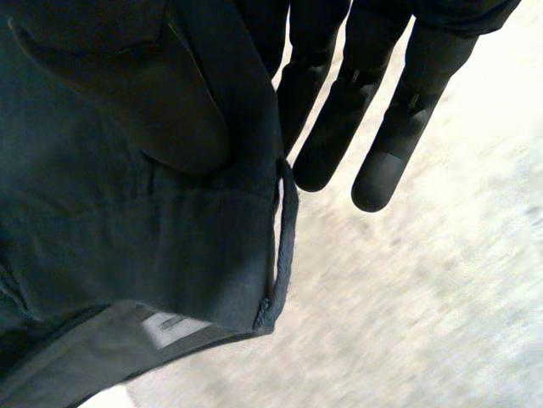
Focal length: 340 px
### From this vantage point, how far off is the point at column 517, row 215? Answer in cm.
62.9 cm

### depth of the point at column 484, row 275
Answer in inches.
24.2 in

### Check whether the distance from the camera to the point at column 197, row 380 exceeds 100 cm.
no

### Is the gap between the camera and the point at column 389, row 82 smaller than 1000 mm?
yes

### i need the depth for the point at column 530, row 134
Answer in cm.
65.2 cm

